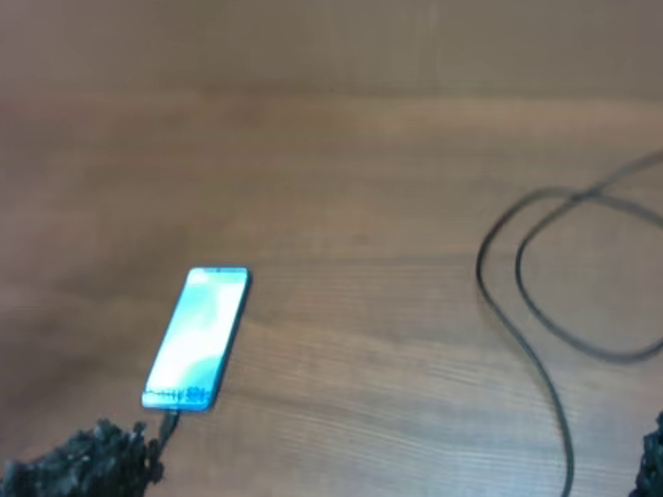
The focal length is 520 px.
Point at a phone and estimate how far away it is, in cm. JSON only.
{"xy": [184, 377], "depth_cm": 50.8}
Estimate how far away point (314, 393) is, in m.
0.488
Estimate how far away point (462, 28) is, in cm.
63.6
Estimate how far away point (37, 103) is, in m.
0.862
